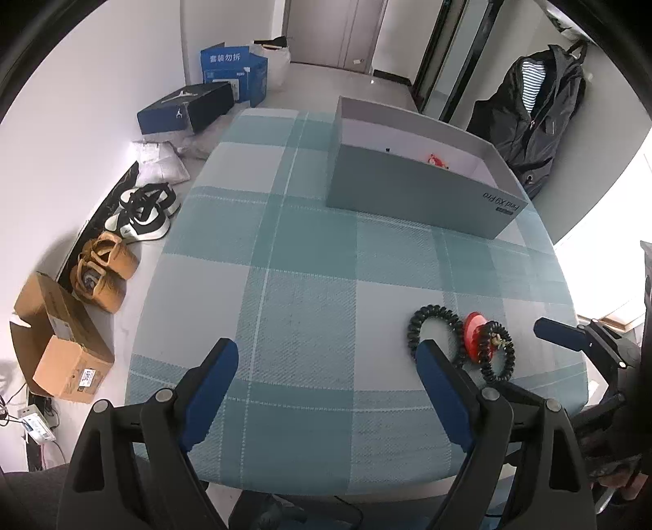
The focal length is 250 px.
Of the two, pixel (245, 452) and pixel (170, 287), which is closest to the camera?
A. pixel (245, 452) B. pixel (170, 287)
A
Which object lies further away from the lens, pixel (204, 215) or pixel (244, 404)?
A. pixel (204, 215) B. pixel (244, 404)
A
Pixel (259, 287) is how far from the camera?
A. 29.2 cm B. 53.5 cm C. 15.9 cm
C
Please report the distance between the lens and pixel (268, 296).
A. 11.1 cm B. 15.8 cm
B
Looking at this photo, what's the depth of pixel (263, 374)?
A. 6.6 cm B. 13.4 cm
B
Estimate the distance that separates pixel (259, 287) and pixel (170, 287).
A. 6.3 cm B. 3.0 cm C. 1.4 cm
A
